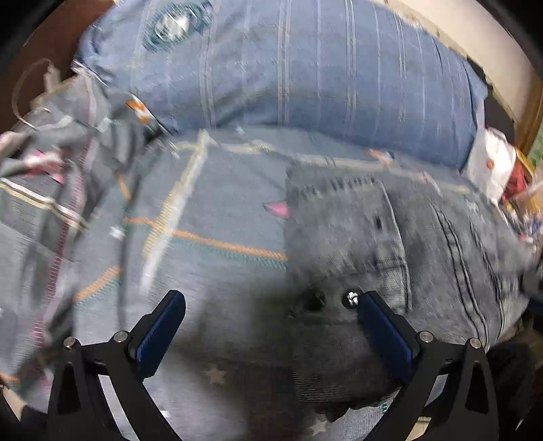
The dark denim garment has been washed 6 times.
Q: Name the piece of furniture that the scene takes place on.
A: A bed
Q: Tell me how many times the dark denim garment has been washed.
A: 6 times
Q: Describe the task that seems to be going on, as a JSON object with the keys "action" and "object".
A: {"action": "handling or folding", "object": "dark denim garment"}
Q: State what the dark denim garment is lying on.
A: The dark denim garment is lying on a patterned bedsheet.
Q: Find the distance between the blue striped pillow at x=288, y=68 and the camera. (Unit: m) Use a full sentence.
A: The blue striped pillow at x=288, y=68 is at a depth of 0.355 m.
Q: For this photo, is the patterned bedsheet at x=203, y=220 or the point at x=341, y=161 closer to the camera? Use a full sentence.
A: The patterned bedsheet at x=203, y=220 and the point at x=341, y=161 differ in depth, and the closer of them is the patterned bedsheet at x=203, y=220.
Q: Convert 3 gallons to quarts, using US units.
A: 3 US gallons is equal to 12 US quarts.
